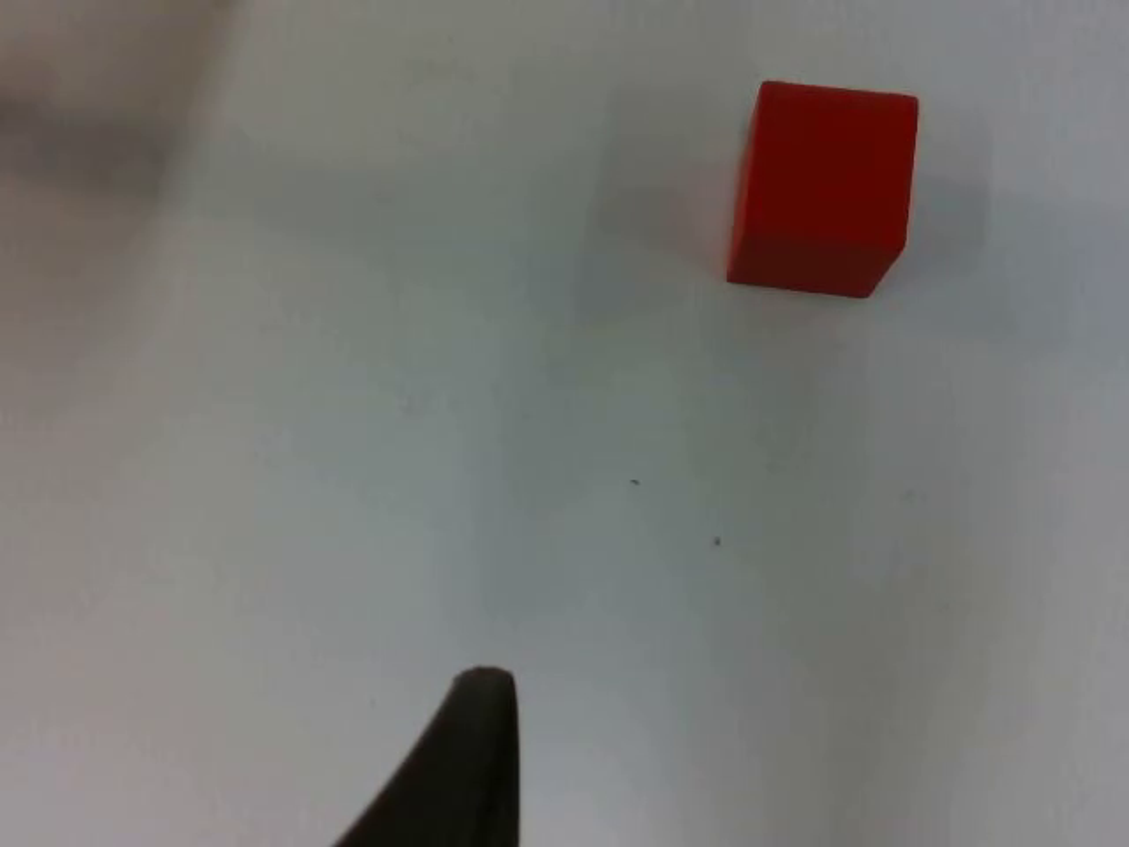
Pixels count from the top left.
The depth of the red cube is thirty-three centimetres.
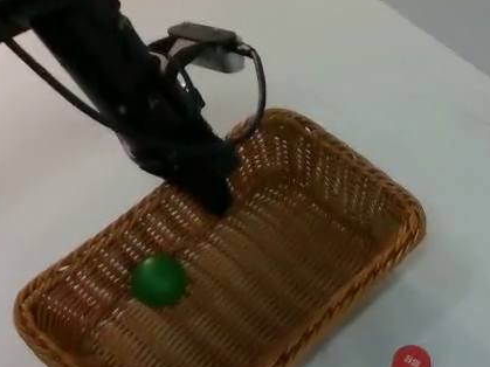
The depth of the wicker basket is sixty-eight centimetres.
